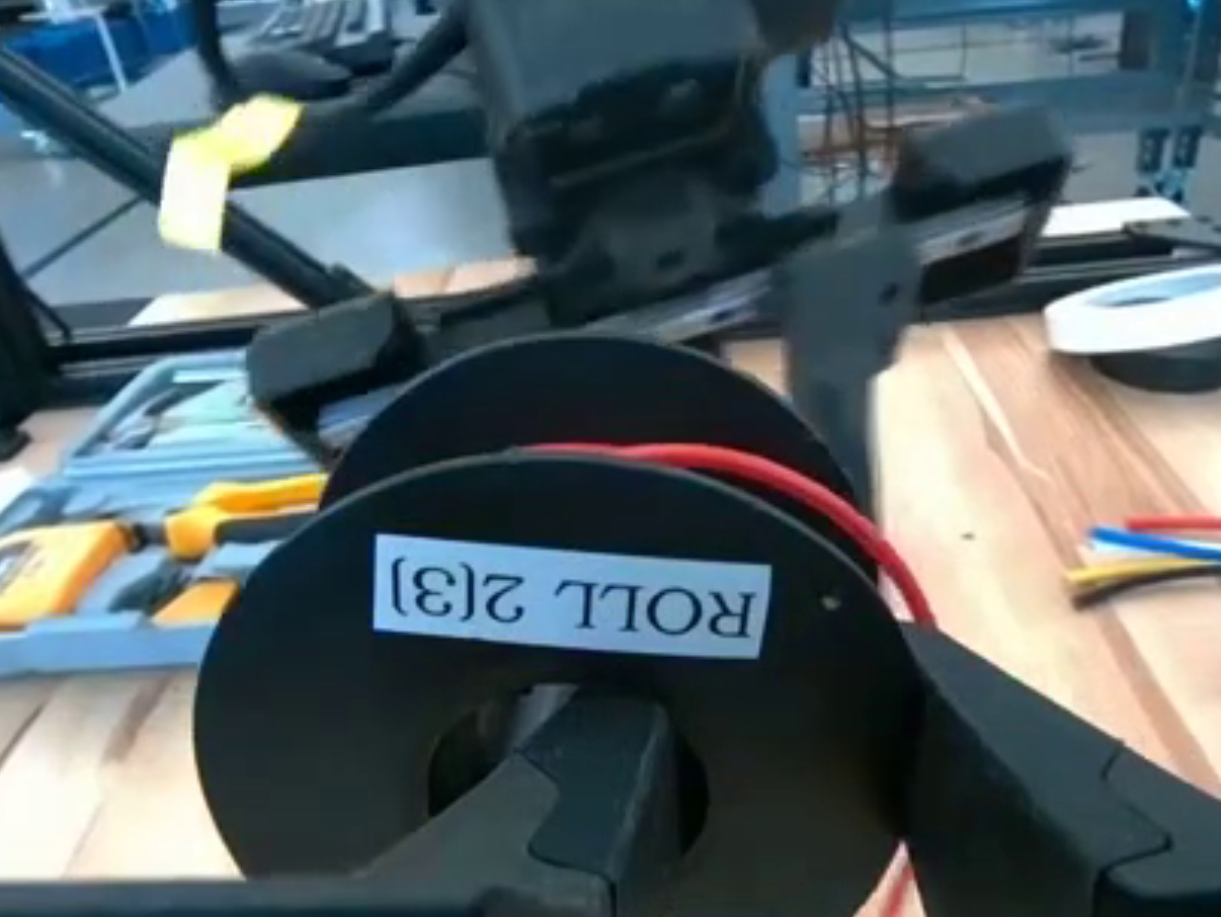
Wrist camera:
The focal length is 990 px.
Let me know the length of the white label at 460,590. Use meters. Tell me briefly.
0.035 m.

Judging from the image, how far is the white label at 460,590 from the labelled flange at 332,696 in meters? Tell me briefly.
About 0.017 m, straight-line.

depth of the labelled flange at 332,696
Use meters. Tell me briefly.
0.091 m.

